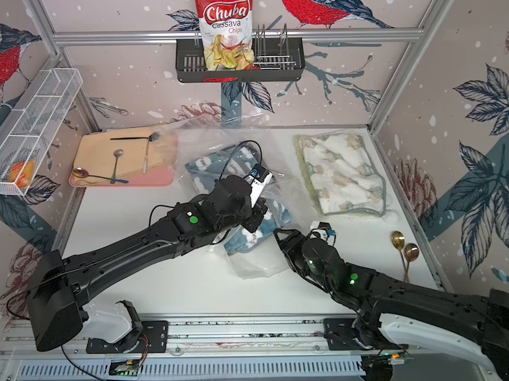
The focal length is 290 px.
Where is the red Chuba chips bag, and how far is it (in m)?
(226, 22), 0.829 m
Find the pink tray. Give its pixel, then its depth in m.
(161, 175), 1.082 m
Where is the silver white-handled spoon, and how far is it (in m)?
(144, 170), 1.086 m
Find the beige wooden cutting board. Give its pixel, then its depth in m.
(144, 147), 1.170 m
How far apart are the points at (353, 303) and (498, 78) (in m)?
0.648
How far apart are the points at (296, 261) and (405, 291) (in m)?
0.243
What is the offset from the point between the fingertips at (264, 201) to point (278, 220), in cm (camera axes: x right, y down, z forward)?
6.1, 7.9, 12.6
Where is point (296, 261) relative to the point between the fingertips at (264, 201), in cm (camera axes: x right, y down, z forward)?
7.7, 14.9, -1.1
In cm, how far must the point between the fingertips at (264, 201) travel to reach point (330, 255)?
19.8
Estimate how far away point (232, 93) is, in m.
1.168
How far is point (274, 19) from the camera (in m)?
0.956
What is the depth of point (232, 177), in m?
0.574
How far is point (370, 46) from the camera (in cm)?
101.4
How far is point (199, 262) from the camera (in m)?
0.874
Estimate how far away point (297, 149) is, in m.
1.127
